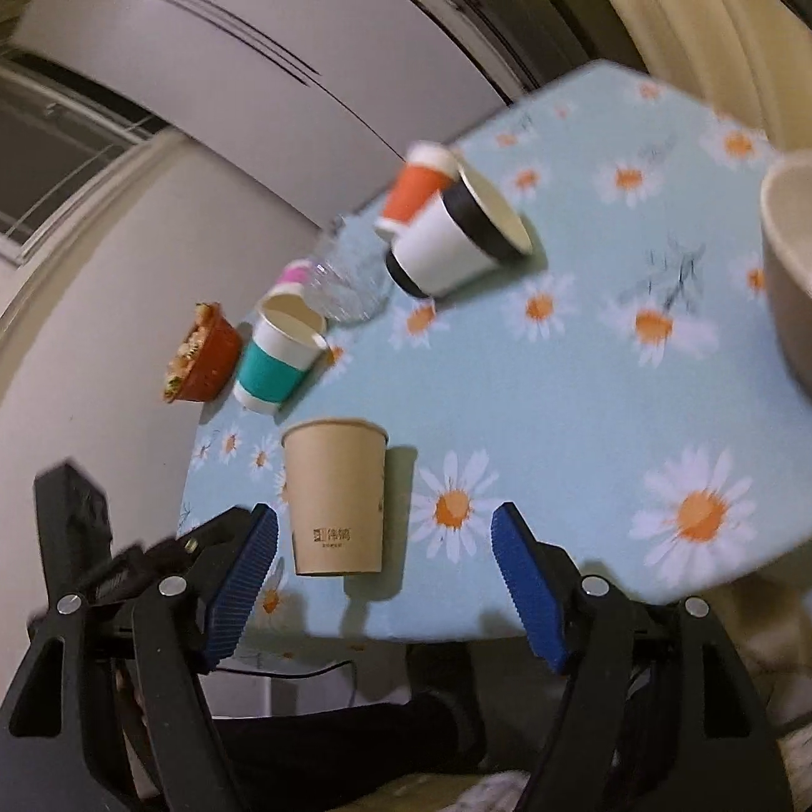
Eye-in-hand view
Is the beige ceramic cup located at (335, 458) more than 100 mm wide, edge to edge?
nope
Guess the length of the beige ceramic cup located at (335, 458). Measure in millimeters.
86 mm
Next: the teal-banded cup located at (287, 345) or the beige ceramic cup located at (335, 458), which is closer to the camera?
the beige ceramic cup
